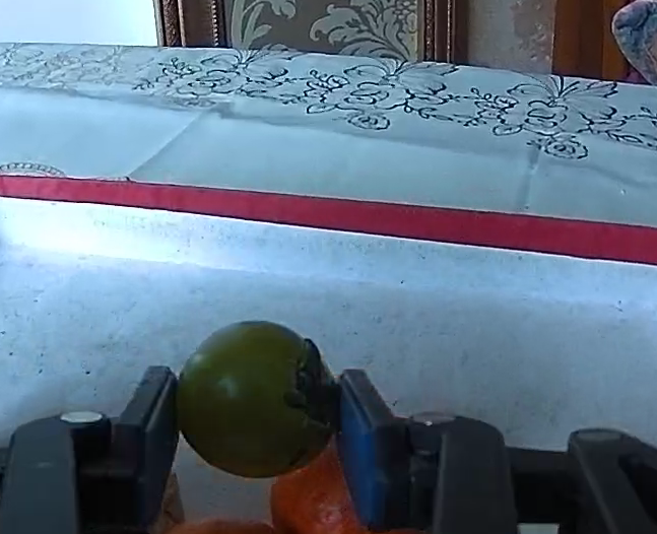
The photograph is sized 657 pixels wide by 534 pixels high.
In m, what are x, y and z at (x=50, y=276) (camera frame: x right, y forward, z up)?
(-0.119, 0.311, -0.005)

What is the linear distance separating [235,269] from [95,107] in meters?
0.242

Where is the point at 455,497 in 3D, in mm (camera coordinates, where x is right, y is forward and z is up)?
(14, 79, -25)

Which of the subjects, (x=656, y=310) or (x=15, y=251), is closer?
(x=656, y=310)

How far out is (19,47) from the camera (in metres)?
0.652

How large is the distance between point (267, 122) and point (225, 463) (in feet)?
1.134

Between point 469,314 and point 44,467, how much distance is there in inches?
8.57

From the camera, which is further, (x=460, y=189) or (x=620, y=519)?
(x=460, y=189)

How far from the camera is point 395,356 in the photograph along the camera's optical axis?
264 millimetres

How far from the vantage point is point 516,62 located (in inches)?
45.78

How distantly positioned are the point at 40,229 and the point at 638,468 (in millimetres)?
296

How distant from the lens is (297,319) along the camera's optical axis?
28.4 cm

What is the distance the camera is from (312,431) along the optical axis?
136mm

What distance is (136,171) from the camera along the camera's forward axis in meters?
0.406

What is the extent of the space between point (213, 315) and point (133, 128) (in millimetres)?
212

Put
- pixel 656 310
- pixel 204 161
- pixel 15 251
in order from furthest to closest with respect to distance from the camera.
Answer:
pixel 204 161, pixel 15 251, pixel 656 310

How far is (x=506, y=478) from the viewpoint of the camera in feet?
0.271

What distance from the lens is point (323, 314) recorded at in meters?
0.285

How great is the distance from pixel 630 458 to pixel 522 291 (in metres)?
0.207

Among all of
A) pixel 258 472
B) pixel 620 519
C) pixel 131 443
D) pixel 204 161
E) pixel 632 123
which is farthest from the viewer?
pixel 632 123

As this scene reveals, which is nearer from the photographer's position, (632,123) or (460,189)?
(460,189)

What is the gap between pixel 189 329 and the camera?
0.280 meters

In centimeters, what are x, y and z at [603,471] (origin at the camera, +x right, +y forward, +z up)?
(3.2, 8.1, -2.4)
